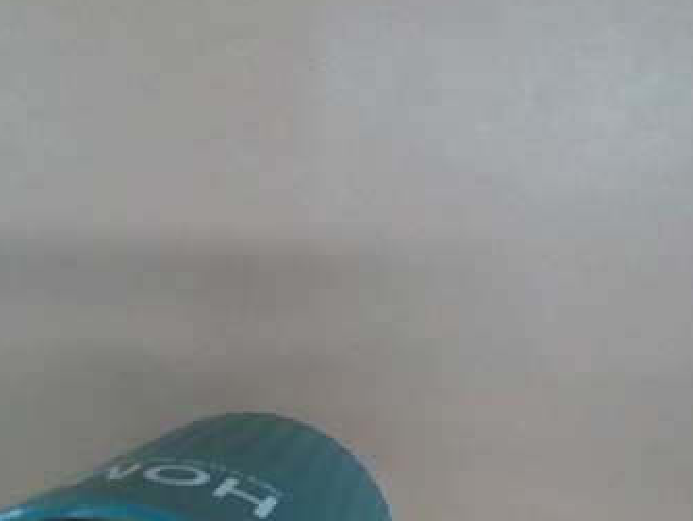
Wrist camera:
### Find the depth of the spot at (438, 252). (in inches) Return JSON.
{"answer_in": 15.4}

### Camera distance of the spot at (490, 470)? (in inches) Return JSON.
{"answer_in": 15.8}

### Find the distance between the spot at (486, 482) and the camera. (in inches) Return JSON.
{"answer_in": 15.9}

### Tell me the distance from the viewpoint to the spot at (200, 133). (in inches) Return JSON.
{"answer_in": 15.6}

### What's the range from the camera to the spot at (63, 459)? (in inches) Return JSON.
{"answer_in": 16.6}

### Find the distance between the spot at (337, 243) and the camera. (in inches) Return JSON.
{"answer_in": 15.6}

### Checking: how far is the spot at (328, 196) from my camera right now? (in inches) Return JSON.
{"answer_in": 15.5}

